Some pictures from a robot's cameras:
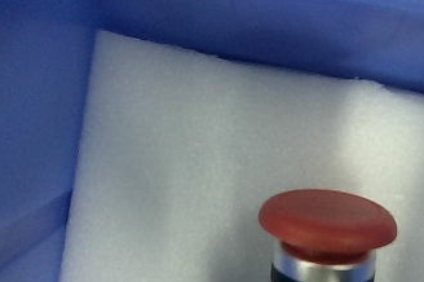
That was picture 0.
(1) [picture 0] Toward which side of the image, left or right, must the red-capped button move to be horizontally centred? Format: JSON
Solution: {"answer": "left"}
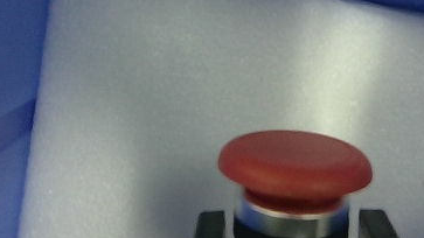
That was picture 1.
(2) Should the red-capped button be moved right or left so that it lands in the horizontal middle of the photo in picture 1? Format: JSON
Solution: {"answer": "left"}
